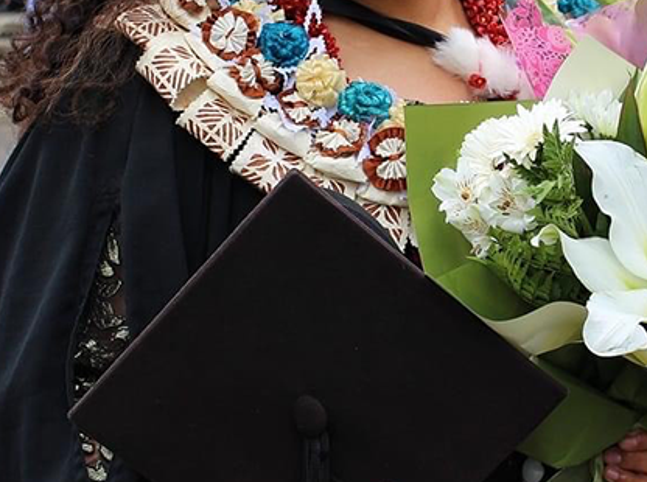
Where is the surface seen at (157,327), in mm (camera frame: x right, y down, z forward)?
(-178, 93, 2040)

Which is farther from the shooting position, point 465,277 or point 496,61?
point 496,61

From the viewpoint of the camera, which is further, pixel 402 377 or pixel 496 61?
pixel 496 61

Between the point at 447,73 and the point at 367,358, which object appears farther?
the point at 447,73

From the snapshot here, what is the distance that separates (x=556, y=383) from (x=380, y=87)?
53 cm

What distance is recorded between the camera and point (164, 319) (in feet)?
6.67

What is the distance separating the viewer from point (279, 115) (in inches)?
92.0

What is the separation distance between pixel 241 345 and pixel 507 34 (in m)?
0.75

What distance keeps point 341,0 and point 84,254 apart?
20.8 inches

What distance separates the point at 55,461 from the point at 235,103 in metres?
0.48

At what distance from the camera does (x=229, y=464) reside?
6.96 feet

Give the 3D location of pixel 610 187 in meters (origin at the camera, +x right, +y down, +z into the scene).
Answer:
(0.31, -0.06, 2.02)

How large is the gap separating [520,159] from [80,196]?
53cm

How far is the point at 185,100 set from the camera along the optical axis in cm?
228

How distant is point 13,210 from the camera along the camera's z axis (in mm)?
2295

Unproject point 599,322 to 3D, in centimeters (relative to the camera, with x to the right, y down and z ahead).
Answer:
(29, 9, 196)

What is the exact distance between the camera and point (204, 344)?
6.72 feet

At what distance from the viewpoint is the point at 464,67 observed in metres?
2.50

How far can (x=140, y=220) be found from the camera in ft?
7.17

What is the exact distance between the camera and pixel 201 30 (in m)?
2.35

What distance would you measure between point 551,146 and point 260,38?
492 mm
